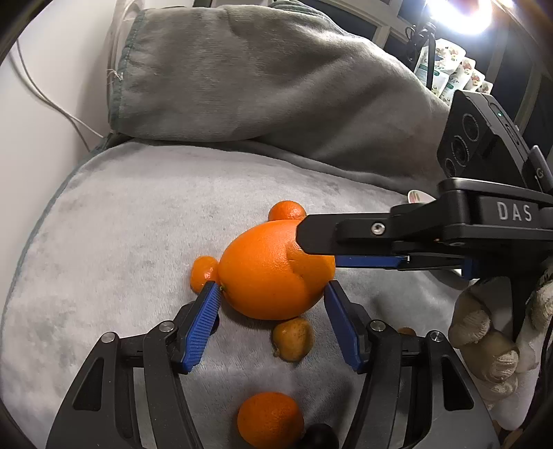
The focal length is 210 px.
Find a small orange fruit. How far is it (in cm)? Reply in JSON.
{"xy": [285, 209], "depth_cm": 17.0}
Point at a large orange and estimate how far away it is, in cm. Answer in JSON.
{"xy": [269, 279], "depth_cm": 10.6}
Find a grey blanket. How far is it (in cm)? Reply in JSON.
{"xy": [315, 97], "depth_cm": 21.5}
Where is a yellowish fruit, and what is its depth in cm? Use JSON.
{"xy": [292, 337], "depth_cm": 11.8}
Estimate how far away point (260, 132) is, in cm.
25.3
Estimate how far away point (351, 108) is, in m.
0.239
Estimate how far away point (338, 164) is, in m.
0.310
